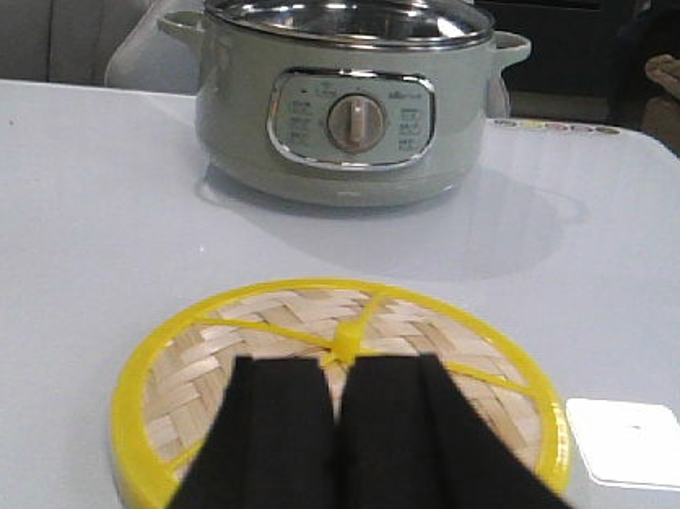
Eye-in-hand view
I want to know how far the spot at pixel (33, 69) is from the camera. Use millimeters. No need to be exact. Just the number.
1515

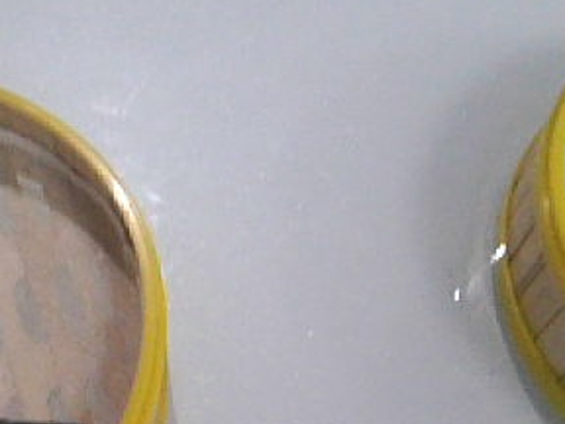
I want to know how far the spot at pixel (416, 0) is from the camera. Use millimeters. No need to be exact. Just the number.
485

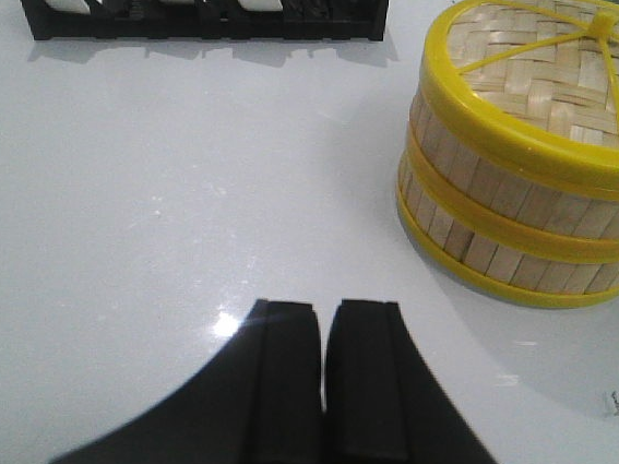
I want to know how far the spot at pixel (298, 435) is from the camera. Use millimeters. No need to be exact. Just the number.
74

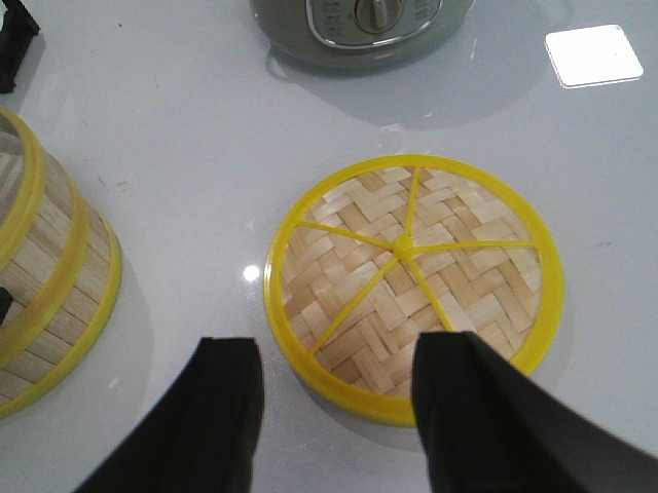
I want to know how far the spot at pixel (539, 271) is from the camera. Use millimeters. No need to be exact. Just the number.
365

